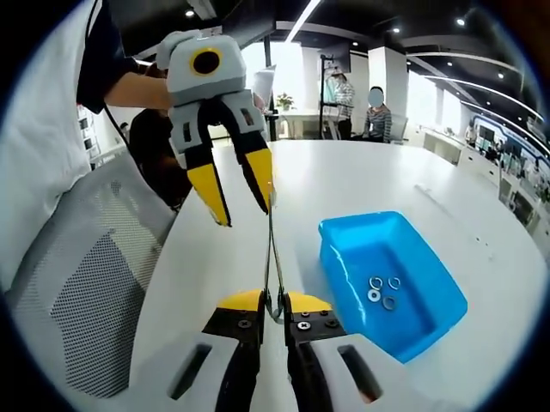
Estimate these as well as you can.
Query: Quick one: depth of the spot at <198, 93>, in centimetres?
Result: 13.2 cm
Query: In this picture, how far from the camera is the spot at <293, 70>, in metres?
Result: 3.165 m
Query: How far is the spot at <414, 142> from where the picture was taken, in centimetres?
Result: 230.4 cm
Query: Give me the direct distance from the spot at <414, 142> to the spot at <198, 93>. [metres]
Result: 3.453 m
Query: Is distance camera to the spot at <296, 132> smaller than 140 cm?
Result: no
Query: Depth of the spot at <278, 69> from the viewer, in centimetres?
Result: 313.1 cm
